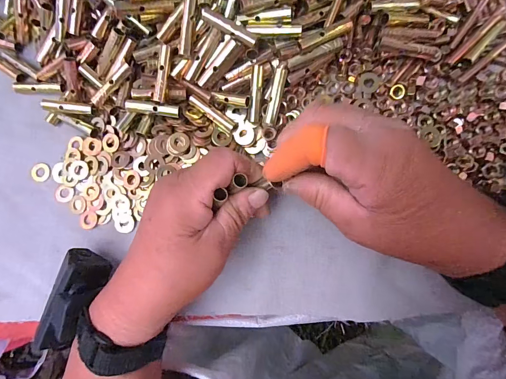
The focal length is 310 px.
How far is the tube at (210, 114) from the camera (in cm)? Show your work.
Endpoints: (188, 97), (234, 130)
Actual span ≈ 4.6 cm
Apparent span = √((234 - 188)² + (130 - 97)²) = 57 px
Depth = focal length · actual span / apparent span = 310 · 4.6 / 57 = 25.0 cm
